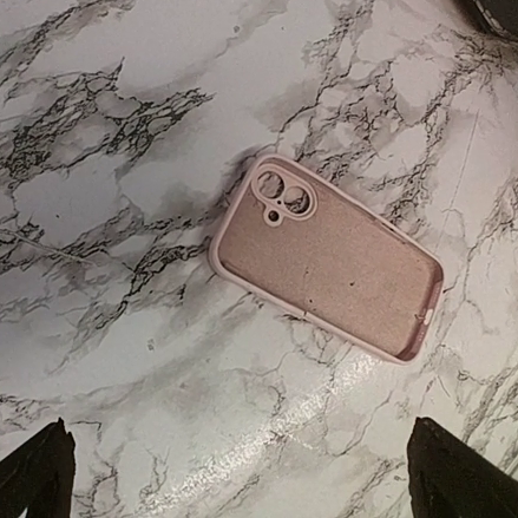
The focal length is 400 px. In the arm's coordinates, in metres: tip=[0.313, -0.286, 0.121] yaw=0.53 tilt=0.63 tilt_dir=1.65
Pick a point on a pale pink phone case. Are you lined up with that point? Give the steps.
Pale pink phone case: pixel (295, 241)
Going straight down, the gripper lands at: (176, 371)
Error right in the picture ≈ 0.069 m
Error up in the picture ≈ 0.070 m
Picture right, in the arm's axes = (cos(yaw), sin(yaw)) = (cos(0.53), sin(0.53)) = (0.863, 0.506)
Picture up, in the arm's axes = (-sin(yaw), cos(yaw)) = (-0.506, 0.863)
Move = error right * picture right + error up * picture up = 0.069 * (0.863, 0.506) + 0.070 * (-0.506, 0.863) = (0.024, 0.095) m
Goal = tip + move = (0.313, -0.286) + (0.024, 0.095) = (0.337, -0.191) m
Distance to move = sqrt(0.024^2 + 0.095^2) = 0.098 m
Lined up (within 0.02 m)? 0.098 >= 0.02, so no
